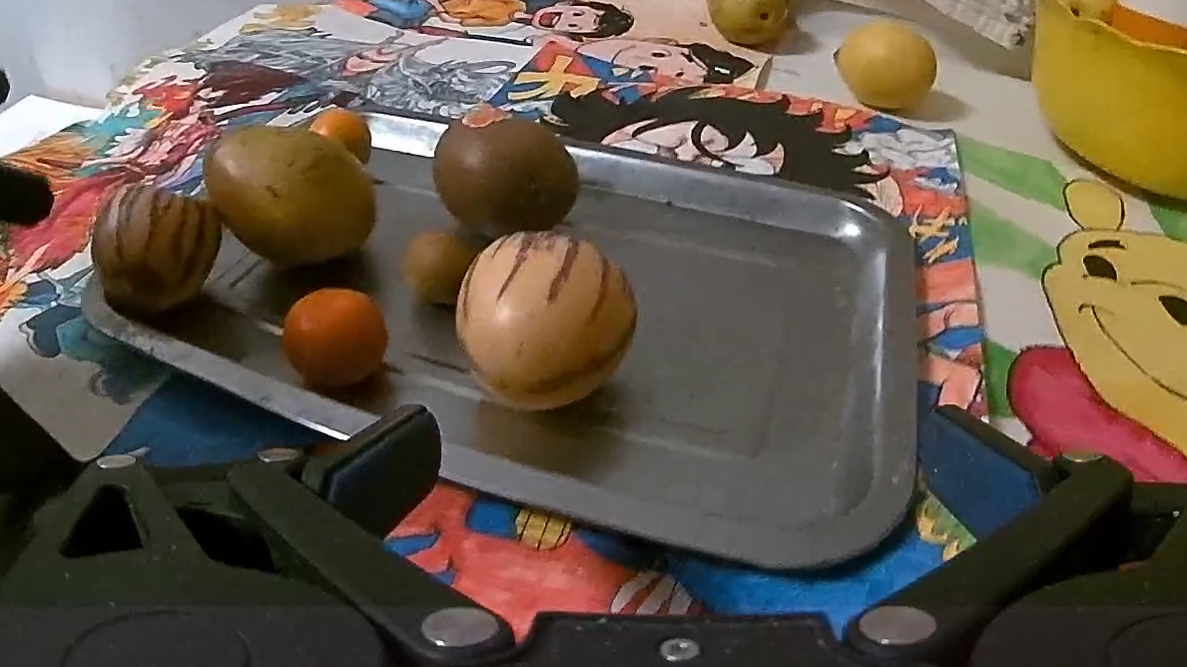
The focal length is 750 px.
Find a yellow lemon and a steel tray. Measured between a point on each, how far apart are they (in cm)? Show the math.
Yellow lemon: pixel (885, 64), depth ≈ 43.7 cm
Steel tray: pixel (752, 428), depth ≈ 22.7 cm
Offset in the image plane ≈ 19.3 cm
Depth offset = 43.7 − 22.7 = 21.0 cm
Total distance = √(offset in the image plane² + depth offset²) = √(19.3² + 21.0²) = 28.5 cm
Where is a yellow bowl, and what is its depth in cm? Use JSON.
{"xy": [1168, 123], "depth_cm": 34.6}
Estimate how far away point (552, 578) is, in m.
0.175
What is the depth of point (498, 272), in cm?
20.7
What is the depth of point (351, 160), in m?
0.268
